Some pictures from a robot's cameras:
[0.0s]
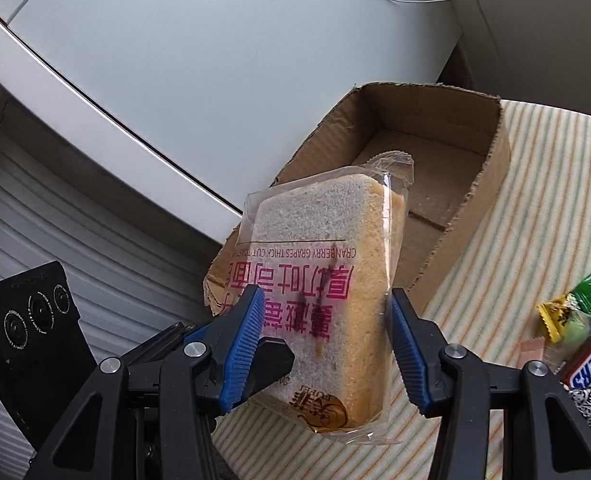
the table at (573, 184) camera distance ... 14.0 centimeters
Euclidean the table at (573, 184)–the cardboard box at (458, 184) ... 9.8 centimeters
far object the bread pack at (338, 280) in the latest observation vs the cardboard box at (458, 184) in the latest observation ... the cardboard box
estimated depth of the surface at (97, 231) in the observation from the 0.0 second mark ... 32.7 centimeters
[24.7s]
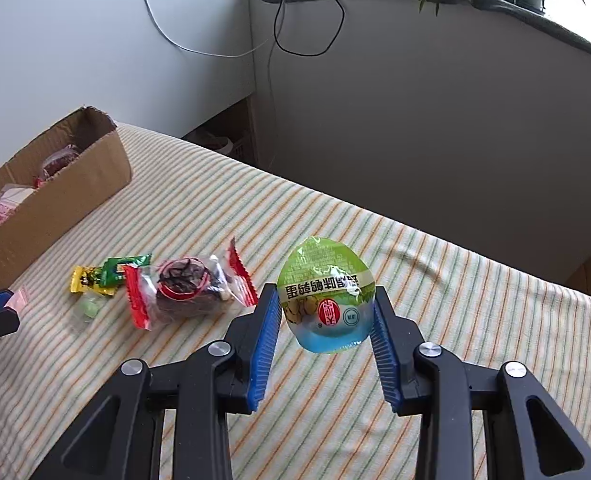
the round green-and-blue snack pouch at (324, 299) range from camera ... 10.8 centimeters
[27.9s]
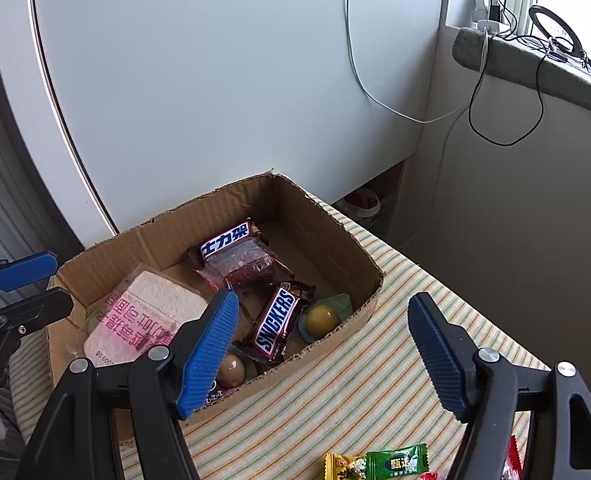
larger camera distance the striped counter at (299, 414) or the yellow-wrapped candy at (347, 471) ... the striped counter
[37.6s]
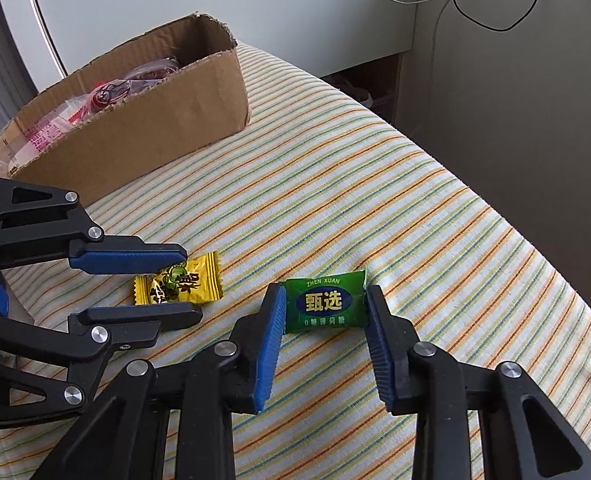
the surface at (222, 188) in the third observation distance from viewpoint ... 27.3 centimeters
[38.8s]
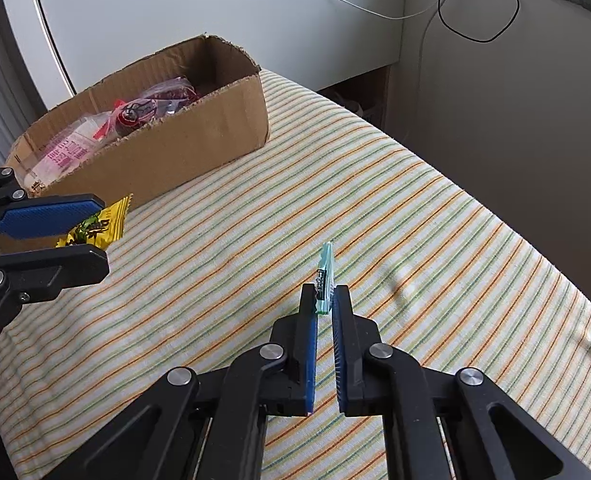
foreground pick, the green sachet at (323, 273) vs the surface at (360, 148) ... the green sachet at (323, 273)
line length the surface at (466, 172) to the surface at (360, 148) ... 47.8 centimeters
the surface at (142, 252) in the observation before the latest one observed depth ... 12.4 centimeters
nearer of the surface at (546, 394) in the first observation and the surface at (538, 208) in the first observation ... the surface at (546, 394) in the first observation
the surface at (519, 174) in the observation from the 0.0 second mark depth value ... 17.5 centimeters
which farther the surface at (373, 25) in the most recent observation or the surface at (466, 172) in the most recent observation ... the surface at (466, 172) in the most recent observation
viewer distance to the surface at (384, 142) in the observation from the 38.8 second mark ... 21.2 centimeters
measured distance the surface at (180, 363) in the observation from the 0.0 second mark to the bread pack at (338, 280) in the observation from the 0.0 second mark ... 5.9 centimeters
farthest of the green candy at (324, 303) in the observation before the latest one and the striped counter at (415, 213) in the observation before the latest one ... the striped counter
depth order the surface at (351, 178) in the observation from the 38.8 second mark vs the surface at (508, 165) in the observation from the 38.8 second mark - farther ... the surface at (508, 165) in the observation from the 38.8 second mark
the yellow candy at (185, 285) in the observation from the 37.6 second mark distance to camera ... 13.0 centimeters
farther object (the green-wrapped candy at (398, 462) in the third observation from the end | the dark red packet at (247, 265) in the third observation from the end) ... the dark red packet
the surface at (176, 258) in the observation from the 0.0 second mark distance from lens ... 40.5 centimeters
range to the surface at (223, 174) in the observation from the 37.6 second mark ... 17.4 centimeters
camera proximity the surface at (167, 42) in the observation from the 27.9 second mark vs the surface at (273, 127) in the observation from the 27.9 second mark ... the surface at (167, 42) in the observation from the 27.9 second mark
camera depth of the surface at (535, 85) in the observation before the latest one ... 30.1 centimeters
